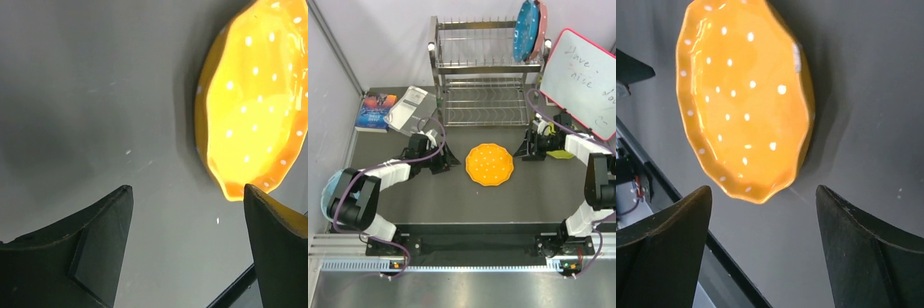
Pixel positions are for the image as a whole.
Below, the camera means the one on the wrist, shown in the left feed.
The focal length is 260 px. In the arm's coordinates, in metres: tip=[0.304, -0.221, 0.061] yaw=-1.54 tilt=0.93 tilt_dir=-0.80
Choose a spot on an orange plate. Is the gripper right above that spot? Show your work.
Orange plate: pixel (261, 99)
Where the gripper would land: (140, 170)
Gap right in the picture: about 0.132 m
Gap up in the picture: about 0.043 m
Picture right, in the arm's axes = (cos(yaw), sin(yaw)) = (cos(-1.54), sin(-1.54)) = (0.031, -1.000)
Picture up, in the arm's axes = (-sin(yaw), cos(yaw)) = (1.000, 0.031)
Move = gap right * picture right + gap up * picture up = 0.132 * (0.031, -1.000) + 0.043 * (1.000, 0.031) = (0.047, -0.131) m
Goal = tip + move = (0.304, -0.221) + (0.047, -0.131) = (0.351, -0.352) m
Length of the move = sqrt(0.047^2 + (-0.131)^2) = 0.139 m
Lined up (within 0.02 m)? 0.139 >= 0.02, so no
